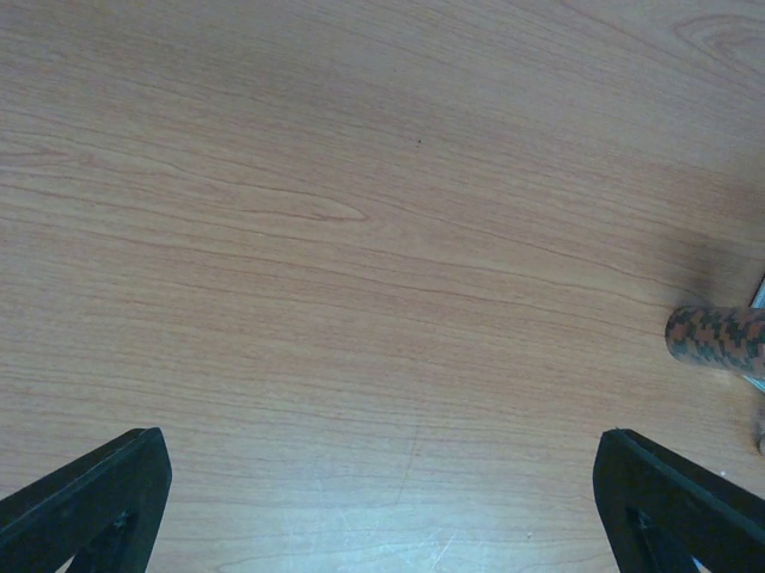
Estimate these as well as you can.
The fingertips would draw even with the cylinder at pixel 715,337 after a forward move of 168 mm.
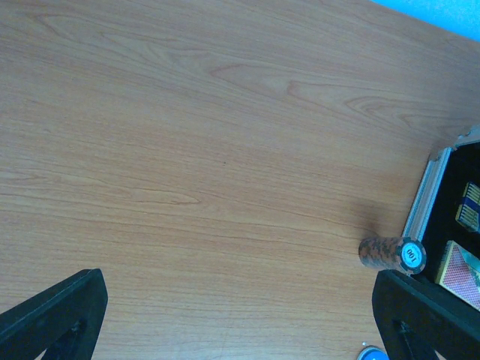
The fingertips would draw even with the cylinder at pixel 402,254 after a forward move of 182 mm.
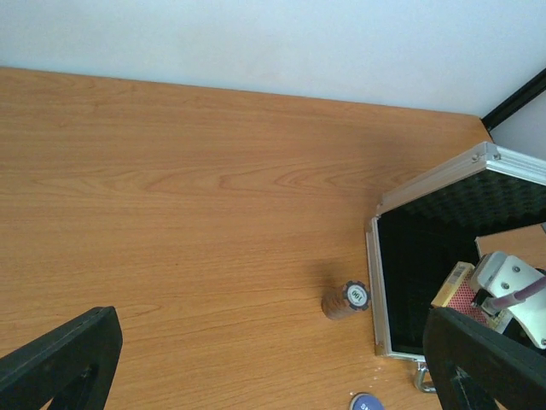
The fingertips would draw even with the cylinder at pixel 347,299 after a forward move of 252 mm.
